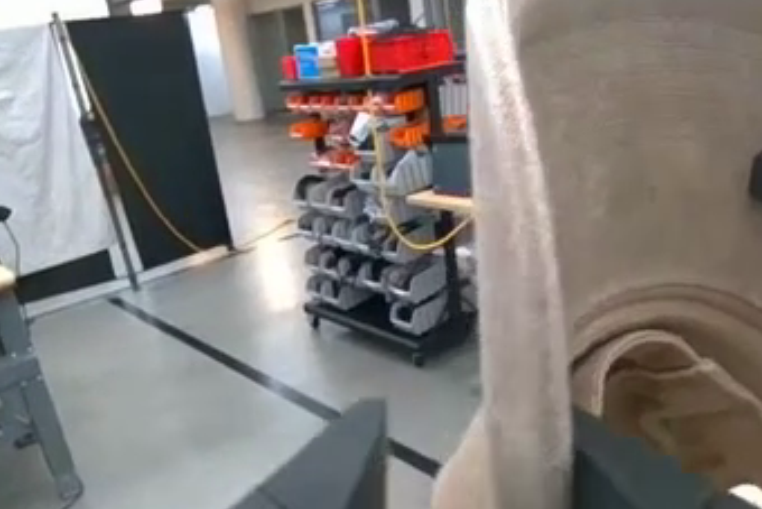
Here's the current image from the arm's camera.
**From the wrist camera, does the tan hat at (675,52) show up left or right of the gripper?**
Right

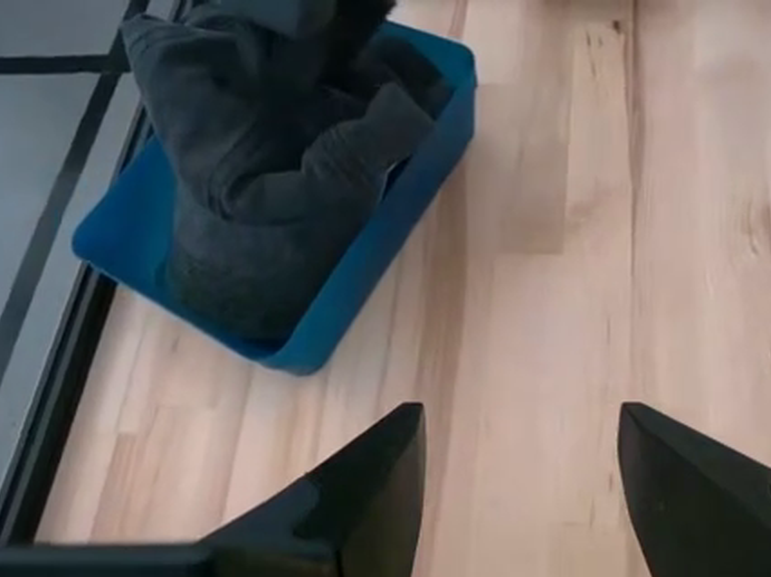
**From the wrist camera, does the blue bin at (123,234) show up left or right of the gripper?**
Left

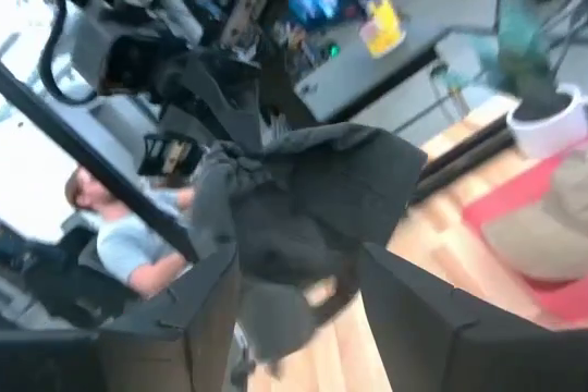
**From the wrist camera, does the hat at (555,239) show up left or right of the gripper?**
Right

